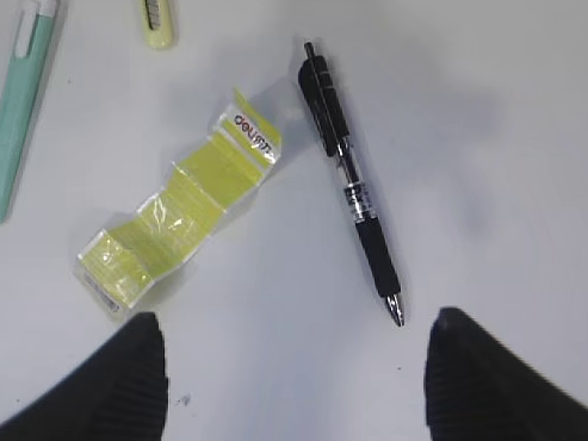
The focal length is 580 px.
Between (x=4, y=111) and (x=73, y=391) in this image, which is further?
(x=4, y=111)

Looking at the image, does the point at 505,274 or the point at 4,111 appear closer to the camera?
the point at 505,274

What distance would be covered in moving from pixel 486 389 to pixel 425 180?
0.680 feet

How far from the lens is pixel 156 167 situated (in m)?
0.308

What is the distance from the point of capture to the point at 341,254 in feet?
0.966

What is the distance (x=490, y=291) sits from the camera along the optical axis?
0.284 meters

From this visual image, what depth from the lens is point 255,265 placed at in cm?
30.1

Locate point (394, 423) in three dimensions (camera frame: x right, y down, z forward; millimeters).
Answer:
(49, 100, 292)

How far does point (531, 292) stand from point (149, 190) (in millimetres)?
198

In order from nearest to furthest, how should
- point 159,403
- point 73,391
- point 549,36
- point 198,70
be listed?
point 73,391, point 159,403, point 549,36, point 198,70

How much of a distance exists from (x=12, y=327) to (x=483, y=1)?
296 mm

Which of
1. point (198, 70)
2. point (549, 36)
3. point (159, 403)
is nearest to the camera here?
point (159, 403)

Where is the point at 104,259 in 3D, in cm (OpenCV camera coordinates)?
(-9.4, 1.9, 29.1)

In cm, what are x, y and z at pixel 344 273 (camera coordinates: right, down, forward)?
(2.5, 2.7, 29.4)

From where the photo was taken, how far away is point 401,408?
0.291 metres

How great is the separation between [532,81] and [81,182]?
0.771 ft

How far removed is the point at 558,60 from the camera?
27.8 cm

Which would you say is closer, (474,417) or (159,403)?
(474,417)

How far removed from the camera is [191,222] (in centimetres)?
30.3

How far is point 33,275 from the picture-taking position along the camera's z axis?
31.9 centimetres

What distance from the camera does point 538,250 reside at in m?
0.280

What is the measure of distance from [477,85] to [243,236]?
13.8cm

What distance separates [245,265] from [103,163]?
9.4cm
